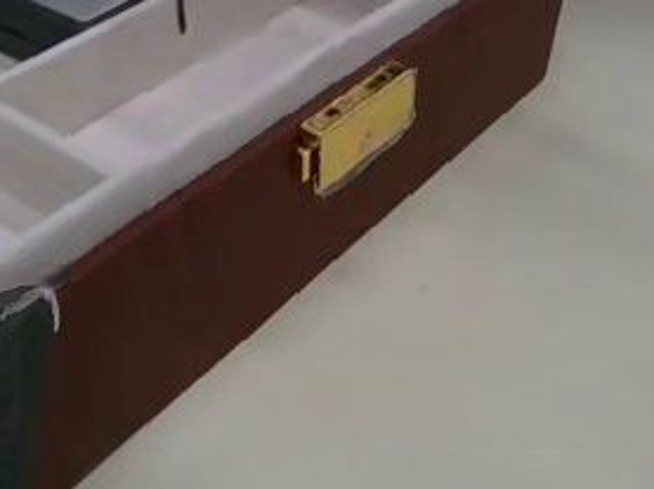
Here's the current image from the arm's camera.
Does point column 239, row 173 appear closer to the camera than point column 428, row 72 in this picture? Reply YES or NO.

YES

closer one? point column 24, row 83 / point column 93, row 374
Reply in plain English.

Point column 93, row 374 is in front.

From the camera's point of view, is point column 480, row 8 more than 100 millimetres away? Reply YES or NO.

YES

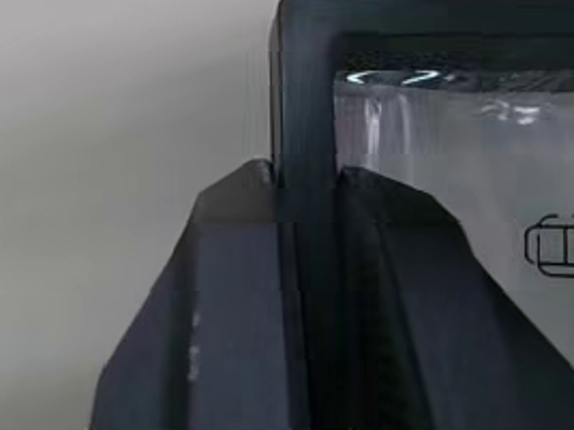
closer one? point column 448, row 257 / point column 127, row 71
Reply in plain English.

Point column 448, row 257 is in front.

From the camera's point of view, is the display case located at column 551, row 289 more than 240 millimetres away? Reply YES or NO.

NO

